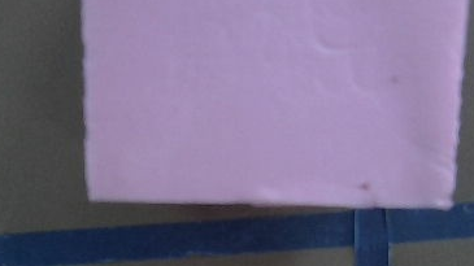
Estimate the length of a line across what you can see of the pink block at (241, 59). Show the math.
Physical size ≈ 6.2 cm
Edges: (86, 59), (462, 59)
Apparent size = 462 − 86 = 376 px
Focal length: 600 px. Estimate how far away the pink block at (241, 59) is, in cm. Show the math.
Distance from the camera = focal length × physical size / apparent size = 600 × 6.2 / 376 = 9.9 cm
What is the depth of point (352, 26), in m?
0.098
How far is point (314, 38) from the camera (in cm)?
9.9
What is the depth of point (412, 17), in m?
0.098
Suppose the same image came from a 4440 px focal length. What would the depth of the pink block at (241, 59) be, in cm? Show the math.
Distance from the camera = focal length × physical size / apparent size = 4440 × 6.2 / 376 = 73.2 cm
